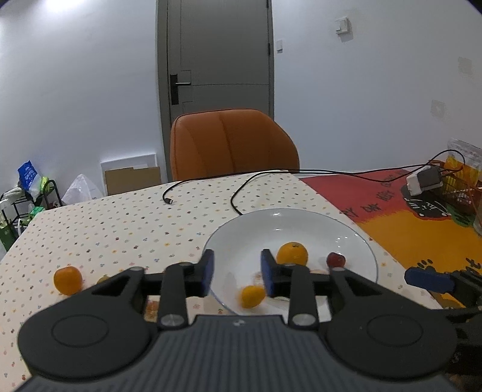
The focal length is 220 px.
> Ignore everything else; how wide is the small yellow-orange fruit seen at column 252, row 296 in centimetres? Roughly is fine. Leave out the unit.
3
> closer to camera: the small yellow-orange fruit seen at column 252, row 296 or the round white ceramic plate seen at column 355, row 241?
small yellow-orange fruit
